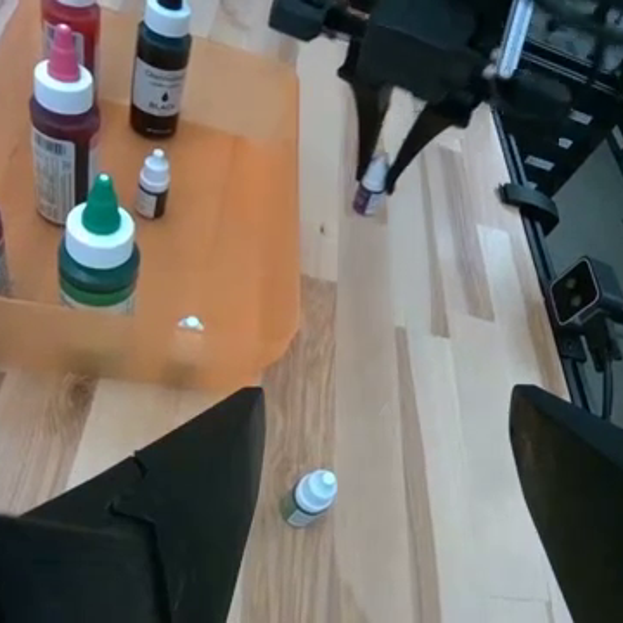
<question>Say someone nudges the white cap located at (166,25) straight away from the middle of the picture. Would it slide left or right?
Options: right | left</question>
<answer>left</answer>
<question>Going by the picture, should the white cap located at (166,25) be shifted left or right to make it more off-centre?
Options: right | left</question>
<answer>left</answer>
